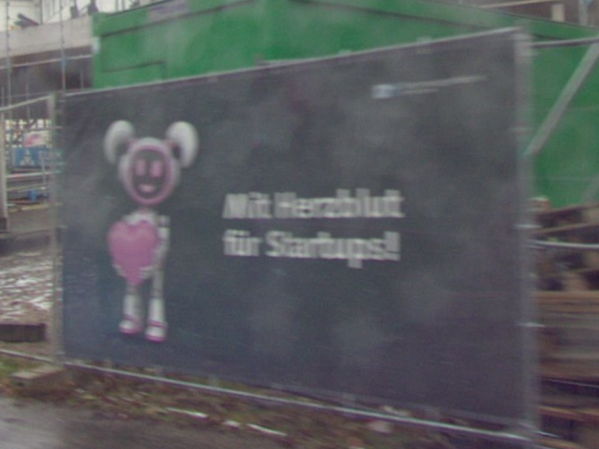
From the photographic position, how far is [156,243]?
5.46 meters

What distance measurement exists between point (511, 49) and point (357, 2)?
85.5 inches

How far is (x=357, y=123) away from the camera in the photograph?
4.49 meters

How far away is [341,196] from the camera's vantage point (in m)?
4.52

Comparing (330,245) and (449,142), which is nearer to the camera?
(449,142)

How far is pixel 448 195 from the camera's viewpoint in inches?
165

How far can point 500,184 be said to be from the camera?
160 inches

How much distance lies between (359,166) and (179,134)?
130 centimetres

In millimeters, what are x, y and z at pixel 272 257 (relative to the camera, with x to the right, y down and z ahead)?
(-149, 169, 4889)

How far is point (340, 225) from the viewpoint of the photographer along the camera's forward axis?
15.1 feet

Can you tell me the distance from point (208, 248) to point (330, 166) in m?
0.94

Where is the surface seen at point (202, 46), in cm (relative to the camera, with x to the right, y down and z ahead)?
(-75, -134, 670)

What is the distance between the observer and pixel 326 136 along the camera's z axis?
4669 mm

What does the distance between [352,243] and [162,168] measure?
1.51 m

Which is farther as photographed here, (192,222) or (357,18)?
(357,18)

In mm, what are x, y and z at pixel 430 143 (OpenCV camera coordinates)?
(637, -387, 4279)

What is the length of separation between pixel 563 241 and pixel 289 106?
1667mm

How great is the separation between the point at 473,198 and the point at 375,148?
568mm

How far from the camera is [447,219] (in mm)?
4178

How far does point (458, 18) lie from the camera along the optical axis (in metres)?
7.60

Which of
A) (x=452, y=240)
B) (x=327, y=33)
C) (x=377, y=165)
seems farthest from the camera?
(x=327, y=33)

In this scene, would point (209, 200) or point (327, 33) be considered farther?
point (327, 33)

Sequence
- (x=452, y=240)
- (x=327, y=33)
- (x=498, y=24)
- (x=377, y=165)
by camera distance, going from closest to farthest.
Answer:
1. (x=452, y=240)
2. (x=377, y=165)
3. (x=327, y=33)
4. (x=498, y=24)
